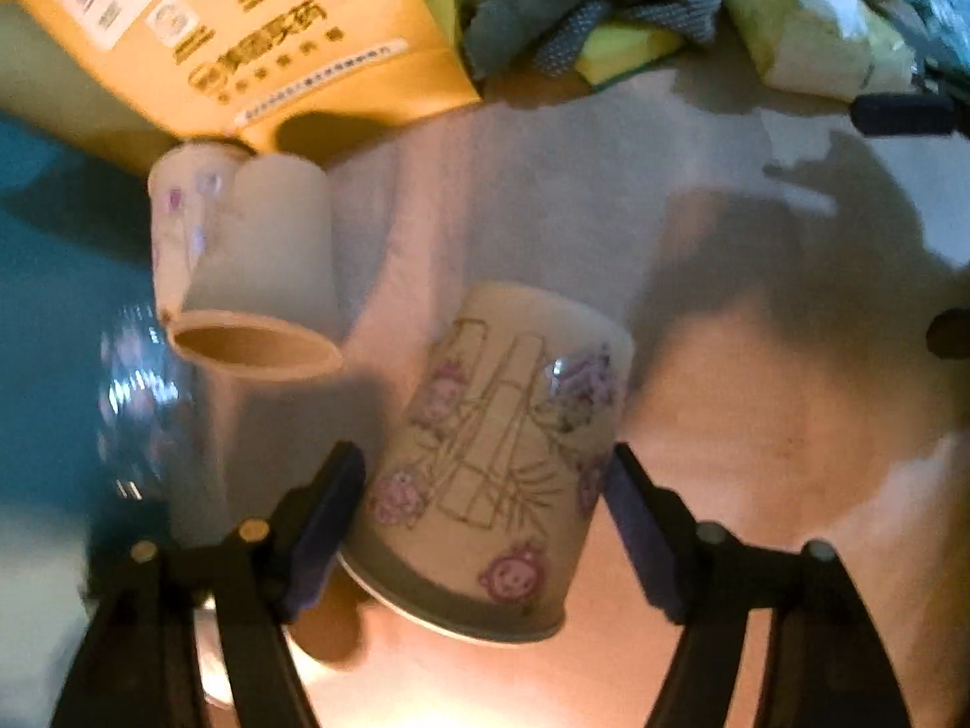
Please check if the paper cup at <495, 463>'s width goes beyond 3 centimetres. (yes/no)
yes

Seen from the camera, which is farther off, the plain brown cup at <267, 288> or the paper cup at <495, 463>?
plain brown cup

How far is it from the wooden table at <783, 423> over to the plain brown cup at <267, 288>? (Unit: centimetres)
18.8

